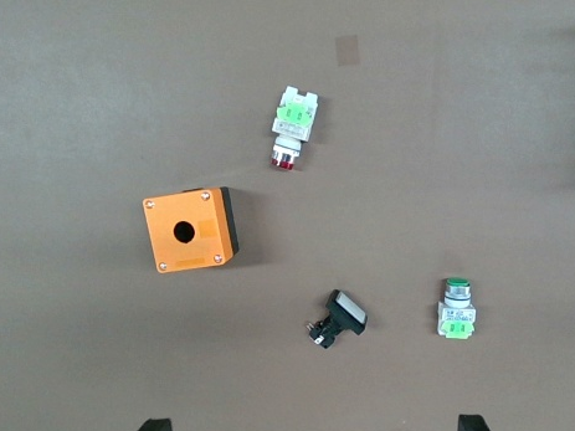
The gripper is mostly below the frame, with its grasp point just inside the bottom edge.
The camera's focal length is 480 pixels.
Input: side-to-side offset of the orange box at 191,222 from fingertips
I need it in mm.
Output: From here, 147 millimeters to the left.
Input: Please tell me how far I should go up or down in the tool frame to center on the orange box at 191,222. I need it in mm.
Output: Go 55 millimeters up.
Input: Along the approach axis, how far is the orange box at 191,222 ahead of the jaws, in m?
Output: Around 0.322 meters forward.
